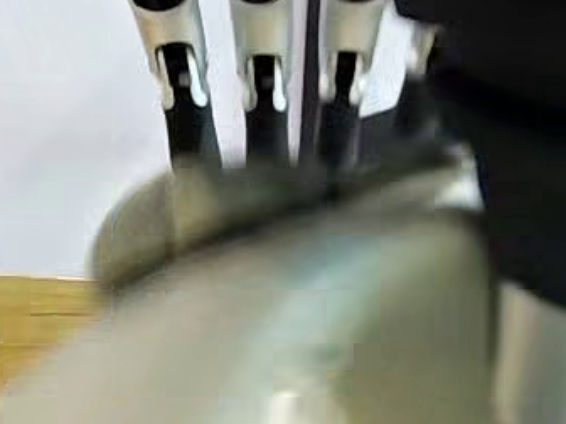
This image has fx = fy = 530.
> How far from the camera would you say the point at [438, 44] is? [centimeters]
6.3 cm
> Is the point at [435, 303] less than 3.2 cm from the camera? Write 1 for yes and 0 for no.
0
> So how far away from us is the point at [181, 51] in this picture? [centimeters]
16.1 cm
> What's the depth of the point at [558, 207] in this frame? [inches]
2.2 in
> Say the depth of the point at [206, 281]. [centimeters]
7.1 cm
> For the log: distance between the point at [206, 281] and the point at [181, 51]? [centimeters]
10.9 cm
